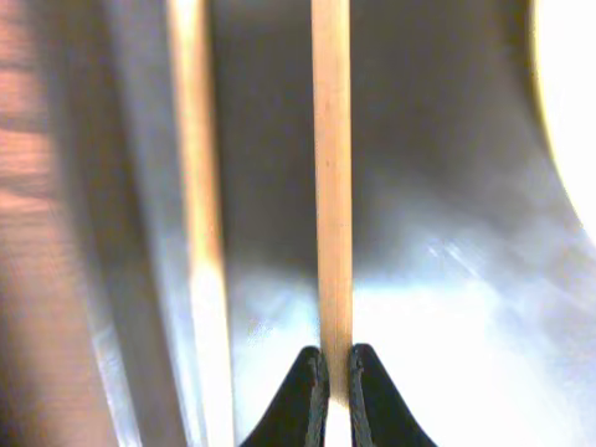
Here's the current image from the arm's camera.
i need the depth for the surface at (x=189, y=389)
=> about 12.7 cm
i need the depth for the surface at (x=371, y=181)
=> about 10.6 cm
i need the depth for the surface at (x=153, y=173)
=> about 11.1 cm
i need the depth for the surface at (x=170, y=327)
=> about 12.2 cm
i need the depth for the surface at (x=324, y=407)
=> about 6.4 cm
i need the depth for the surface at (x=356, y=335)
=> about 11.7 cm
